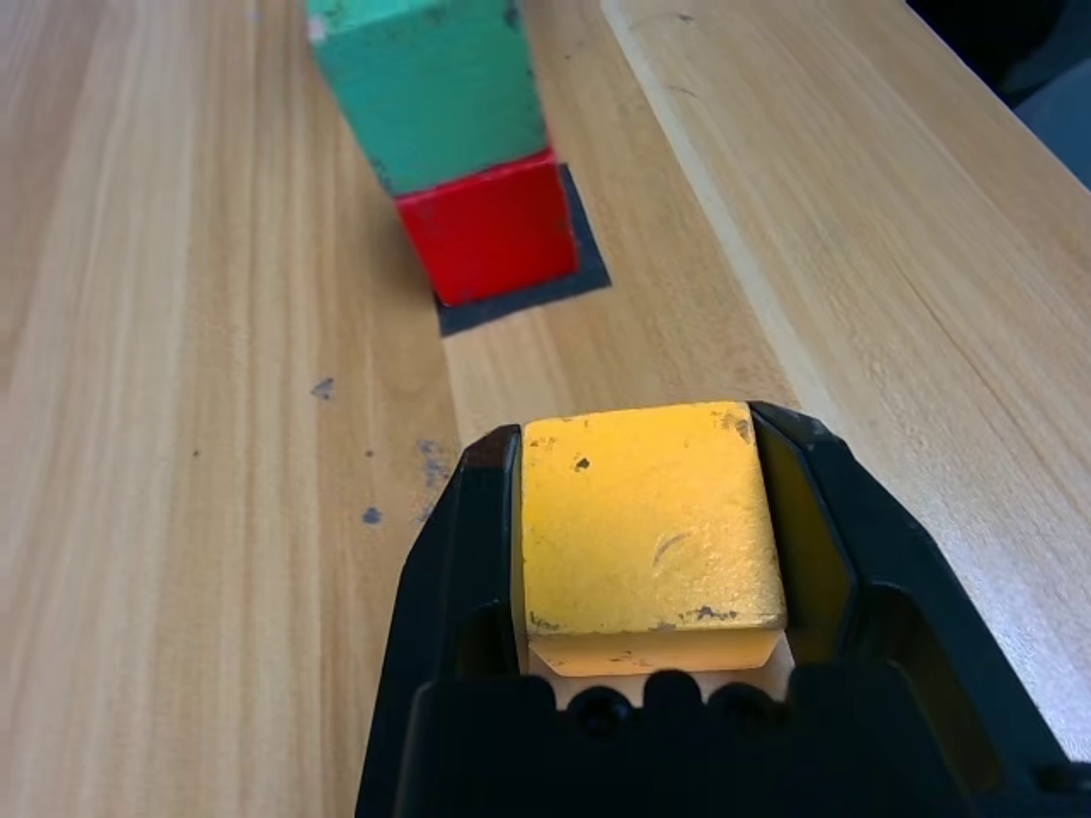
**Question:** To grab the yellow block at x=650, y=553 from the side while staying clear of the green block at x=430, y=77, approach from its right or left side, camera's view?
**Answer:** right

**Question:** Would a block dropped immediately to the image-left of the yellow block at x=650, y=553 crowd the space between the yellow block at x=650, y=553 and the green block at x=430, y=77?
**Answer:** yes

